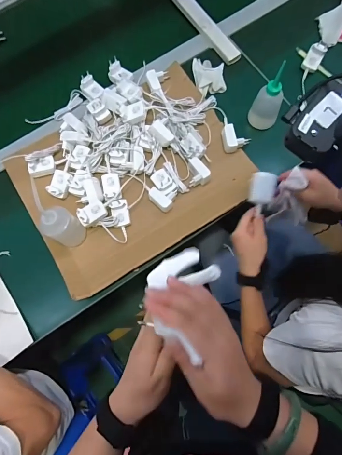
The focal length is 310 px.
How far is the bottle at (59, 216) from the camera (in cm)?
63.3
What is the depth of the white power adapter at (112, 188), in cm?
70.1
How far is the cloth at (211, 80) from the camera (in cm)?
79.5
